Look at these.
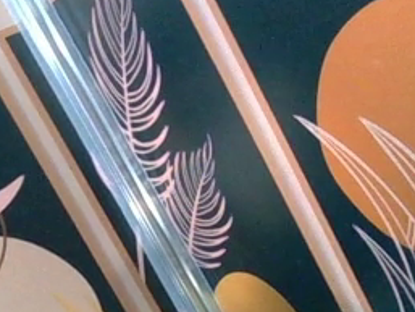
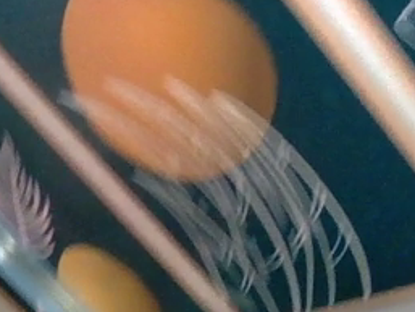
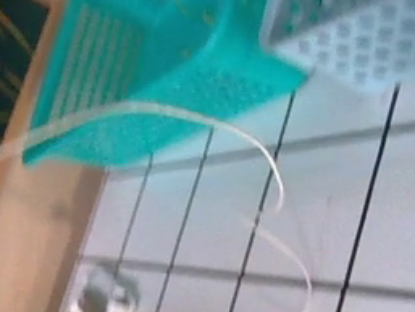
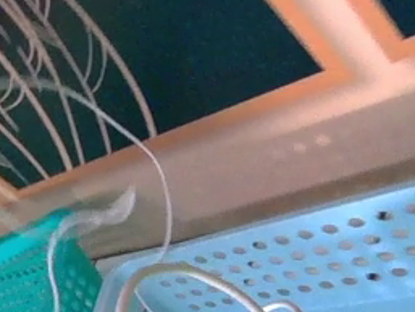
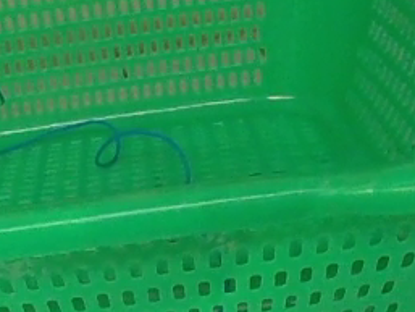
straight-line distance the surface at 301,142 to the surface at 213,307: 171 millimetres
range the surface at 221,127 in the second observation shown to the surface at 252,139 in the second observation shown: 32 millimetres
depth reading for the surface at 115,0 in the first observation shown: 731 millimetres
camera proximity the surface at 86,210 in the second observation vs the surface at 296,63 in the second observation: the surface at 296,63 in the second observation
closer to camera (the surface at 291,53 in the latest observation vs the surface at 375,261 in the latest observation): the surface at 375,261 in the latest observation
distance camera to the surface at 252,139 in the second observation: 622 millimetres
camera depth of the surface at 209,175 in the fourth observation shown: 458 millimetres
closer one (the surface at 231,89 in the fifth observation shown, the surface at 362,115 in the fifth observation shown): the surface at 362,115 in the fifth observation shown
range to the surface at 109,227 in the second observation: 804 millimetres
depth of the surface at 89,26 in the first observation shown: 789 millimetres
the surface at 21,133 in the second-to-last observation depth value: 476 millimetres
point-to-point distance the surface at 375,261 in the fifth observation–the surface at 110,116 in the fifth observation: 229 millimetres
